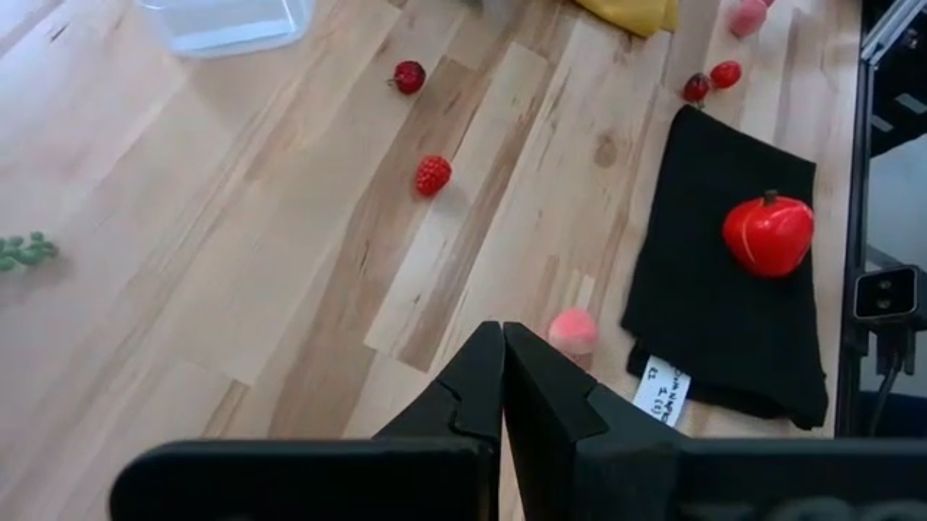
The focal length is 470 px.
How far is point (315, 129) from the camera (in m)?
0.319
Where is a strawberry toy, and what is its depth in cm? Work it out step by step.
Position in the image: (432, 175)
Edge pixels: (433, 157), (433, 194)
Apparent size = 194 - 157 = 37 px
Physical size ≈ 2.5 cm
Distance = focal length * physical size / apparent size = 470 * 2.5 / 37 = 31.8 cm
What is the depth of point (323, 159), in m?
0.315
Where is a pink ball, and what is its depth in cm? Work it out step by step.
Position in the image: (571, 333)
Edge pixels: (548, 332), (597, 332)
Apparent size = 597 - 548 = 49 px
Physical size ≈ 3.2 cm
Distance = focal length * physical size / apparent size = 470 * 3.2 / 49 = 30.7 cm
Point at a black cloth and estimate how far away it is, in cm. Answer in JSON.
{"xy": [722, 320], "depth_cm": 35.4}
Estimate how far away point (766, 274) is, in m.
0.361
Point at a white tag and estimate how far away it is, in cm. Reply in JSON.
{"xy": [661, 391], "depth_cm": 33.0}
